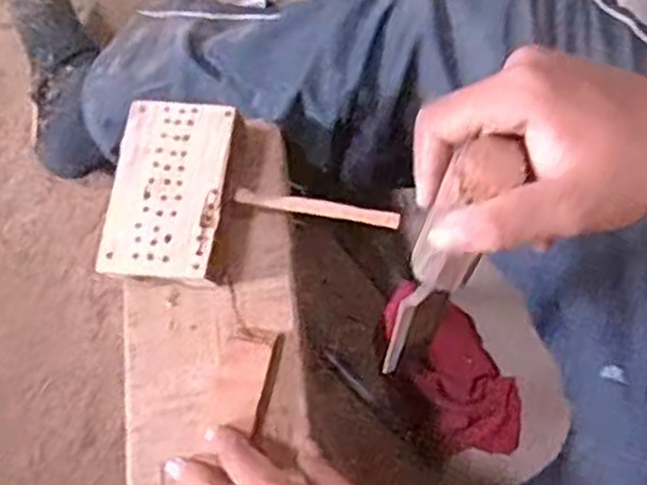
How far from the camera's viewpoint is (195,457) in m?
0.521

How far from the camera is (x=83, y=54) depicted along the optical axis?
80.2 centimetres

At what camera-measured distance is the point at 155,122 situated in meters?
0.557

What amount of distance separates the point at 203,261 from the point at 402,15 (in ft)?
0.776

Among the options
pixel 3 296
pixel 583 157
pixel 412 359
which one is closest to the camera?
pixel 583 157

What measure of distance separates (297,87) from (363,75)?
0.196 ft

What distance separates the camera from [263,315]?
0.550m

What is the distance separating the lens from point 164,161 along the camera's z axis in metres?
0.549

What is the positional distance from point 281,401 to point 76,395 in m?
0.337

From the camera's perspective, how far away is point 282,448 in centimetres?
51.6

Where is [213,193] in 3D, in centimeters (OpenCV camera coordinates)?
(-7.4, -3.4, 53.9)

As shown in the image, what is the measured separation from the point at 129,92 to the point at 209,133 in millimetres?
225

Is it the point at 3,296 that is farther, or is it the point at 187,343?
the point at 3,296

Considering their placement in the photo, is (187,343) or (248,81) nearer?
(187,343)

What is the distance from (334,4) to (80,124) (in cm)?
31.0

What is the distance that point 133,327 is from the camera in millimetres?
556

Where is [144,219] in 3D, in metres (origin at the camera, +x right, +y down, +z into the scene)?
(-0.119, -0.017, 0.539)

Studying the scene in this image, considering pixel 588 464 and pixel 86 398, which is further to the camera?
pixel 86 398

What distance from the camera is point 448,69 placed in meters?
0.561

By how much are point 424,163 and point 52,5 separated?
60.5 cm

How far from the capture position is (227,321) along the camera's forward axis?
550 mm

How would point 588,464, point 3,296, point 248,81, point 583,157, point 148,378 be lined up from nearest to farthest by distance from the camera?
point 583,157 → point 588,464 → point 148,378 → point 248,81 → point 3,296

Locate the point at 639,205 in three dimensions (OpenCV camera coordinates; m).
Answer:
(0.131, -0.015, 0.306)
